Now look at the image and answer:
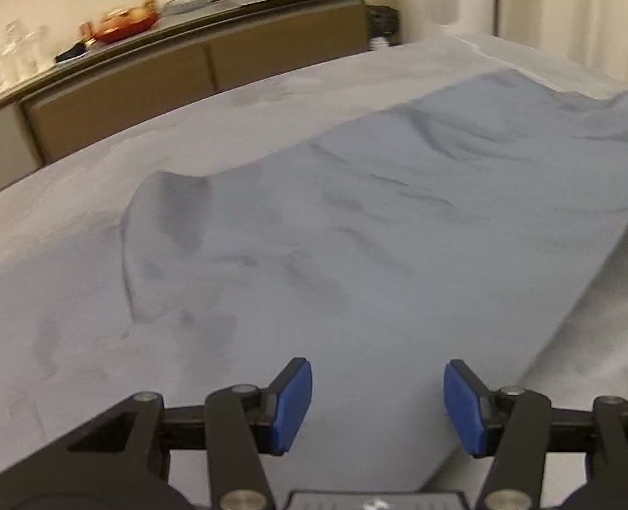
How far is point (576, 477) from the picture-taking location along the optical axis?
12.6 cm

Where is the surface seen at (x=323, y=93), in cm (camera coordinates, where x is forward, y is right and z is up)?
(42.4, 0.6, 16.0)

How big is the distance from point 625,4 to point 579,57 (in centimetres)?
34.2

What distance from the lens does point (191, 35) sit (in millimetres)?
1181

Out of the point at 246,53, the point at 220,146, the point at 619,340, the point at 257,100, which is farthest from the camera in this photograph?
the point at 246,53

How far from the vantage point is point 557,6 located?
1.412 meters

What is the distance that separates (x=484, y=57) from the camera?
45.2 cm

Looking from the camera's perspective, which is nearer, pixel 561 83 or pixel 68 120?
pixel 561 83

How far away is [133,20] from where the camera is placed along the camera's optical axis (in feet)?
3.845

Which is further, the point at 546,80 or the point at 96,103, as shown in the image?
the point at 96,103

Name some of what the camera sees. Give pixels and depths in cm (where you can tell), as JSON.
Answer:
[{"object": "long brown sideboard", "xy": [165, 83], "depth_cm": 120.1}, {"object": "grey-blue garment", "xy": [375, 215]}]

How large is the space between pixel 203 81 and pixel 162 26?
0.735 ft

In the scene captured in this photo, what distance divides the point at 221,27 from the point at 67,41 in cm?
59.2

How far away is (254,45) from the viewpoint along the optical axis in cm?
125.4

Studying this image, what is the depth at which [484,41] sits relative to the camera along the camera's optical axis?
50.9 centimetres

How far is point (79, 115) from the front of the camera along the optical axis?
44.32 inches

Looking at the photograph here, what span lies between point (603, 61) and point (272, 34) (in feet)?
4.149

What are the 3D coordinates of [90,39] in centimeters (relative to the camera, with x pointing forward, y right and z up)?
(122.5, -76.6, 70.7)
